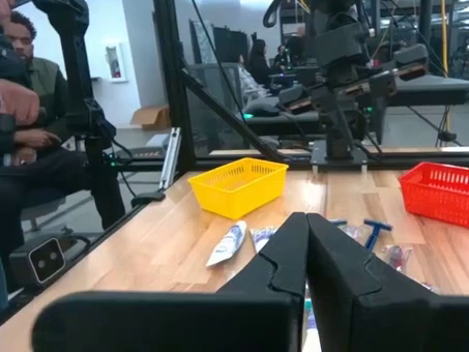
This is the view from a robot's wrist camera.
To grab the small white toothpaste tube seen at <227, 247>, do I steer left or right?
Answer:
left
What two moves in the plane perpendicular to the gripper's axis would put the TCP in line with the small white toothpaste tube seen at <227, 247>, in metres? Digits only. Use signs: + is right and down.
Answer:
-0.080, 0.195
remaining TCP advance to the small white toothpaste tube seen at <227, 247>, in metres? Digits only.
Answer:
0.277
